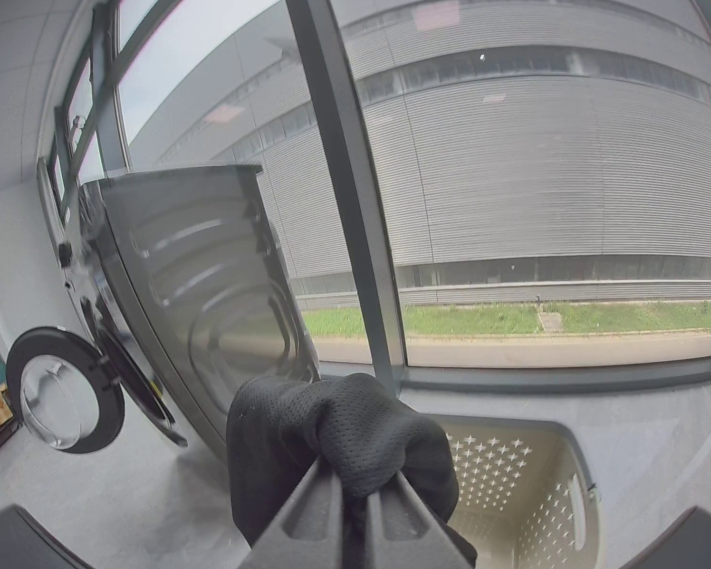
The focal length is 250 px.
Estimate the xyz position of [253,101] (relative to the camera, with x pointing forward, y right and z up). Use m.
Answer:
(0.740, -0.352, 0.661)

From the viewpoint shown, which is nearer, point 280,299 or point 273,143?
point 280,299

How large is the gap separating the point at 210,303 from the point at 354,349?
653 mm

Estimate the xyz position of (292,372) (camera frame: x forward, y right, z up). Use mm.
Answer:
(599, -163, -226)

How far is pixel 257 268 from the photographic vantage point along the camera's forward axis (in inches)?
20.80

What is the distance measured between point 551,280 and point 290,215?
863mm

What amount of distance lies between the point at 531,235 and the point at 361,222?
0.465 m

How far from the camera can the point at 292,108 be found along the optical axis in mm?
706

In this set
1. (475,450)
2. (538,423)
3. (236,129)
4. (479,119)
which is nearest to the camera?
(538,423)

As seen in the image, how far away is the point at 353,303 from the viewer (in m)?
0.889

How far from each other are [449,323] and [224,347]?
674mm

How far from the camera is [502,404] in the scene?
699mm

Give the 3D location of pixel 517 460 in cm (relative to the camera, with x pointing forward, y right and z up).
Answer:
(32.3, 29.5, -30.3)

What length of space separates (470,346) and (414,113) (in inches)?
28.81

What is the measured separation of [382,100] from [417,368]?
2.935 feet

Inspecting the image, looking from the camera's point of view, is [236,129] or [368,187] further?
[236,129]

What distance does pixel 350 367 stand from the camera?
99.9 cm

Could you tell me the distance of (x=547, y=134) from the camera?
0.485 meters

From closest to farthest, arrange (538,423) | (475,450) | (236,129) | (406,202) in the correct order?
(538,423)
(475,450)
(406,202)
(236,129)

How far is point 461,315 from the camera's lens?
76.3 centimetres

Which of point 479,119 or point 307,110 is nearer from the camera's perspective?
point 479,119

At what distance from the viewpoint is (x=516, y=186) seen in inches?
21.90

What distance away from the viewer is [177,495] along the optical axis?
53.3 centimetres
